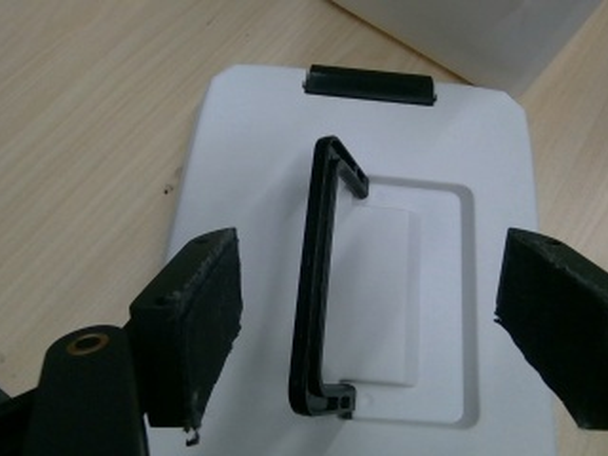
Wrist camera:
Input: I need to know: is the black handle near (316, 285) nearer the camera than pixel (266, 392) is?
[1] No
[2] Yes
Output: 2
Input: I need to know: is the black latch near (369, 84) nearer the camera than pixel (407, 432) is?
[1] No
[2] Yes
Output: 1
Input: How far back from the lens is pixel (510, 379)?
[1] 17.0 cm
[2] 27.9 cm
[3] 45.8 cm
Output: 1
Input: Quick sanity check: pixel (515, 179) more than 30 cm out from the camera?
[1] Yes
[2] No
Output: 2
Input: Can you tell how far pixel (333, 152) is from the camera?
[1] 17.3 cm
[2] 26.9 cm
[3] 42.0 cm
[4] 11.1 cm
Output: 1
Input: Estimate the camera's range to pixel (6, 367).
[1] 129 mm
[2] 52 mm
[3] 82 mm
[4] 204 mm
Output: 4
